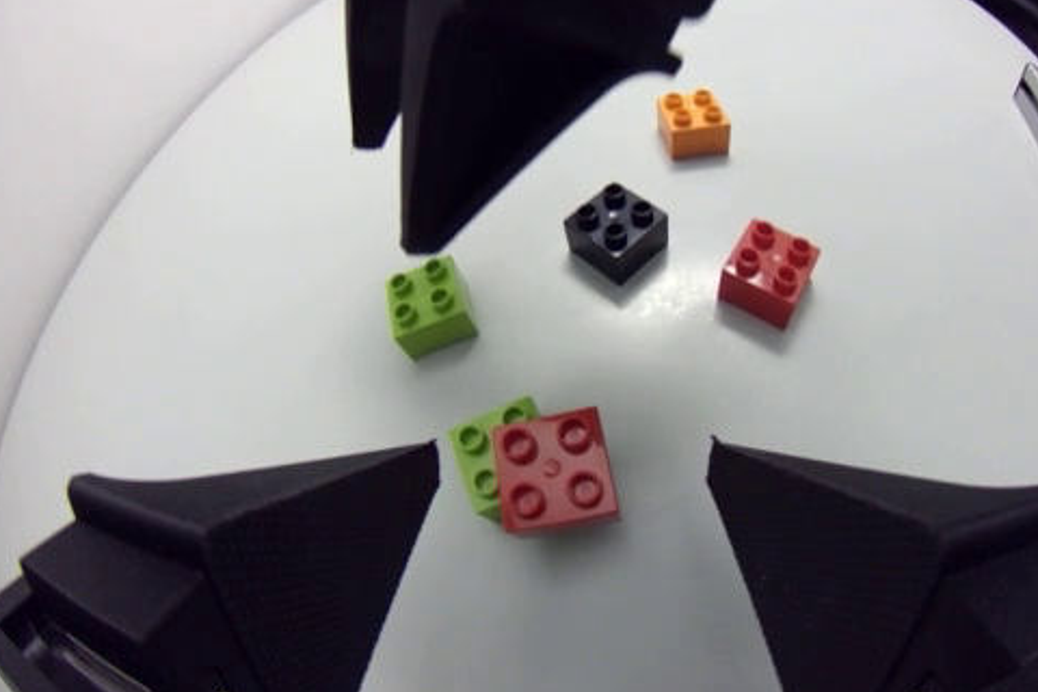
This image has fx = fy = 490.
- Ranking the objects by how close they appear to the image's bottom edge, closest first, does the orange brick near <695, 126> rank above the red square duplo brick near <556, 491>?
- No.
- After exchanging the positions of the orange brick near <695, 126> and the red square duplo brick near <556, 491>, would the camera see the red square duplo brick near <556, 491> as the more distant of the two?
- Yes.
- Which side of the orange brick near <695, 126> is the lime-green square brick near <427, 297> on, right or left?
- Left.
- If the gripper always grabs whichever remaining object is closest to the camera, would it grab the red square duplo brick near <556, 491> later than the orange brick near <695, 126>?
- No.
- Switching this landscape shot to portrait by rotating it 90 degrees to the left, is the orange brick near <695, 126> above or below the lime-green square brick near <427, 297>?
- Above.
